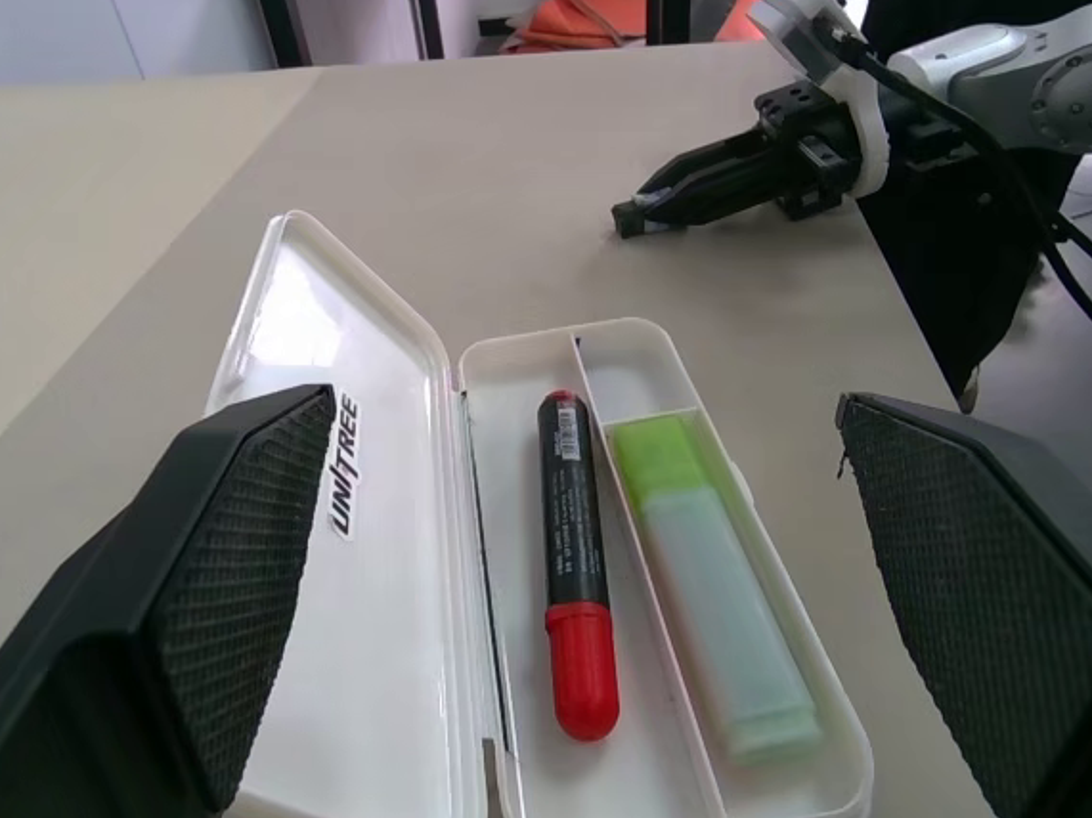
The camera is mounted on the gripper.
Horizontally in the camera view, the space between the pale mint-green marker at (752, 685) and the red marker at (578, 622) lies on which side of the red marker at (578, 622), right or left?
right
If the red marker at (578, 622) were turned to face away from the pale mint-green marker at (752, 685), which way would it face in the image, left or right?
left
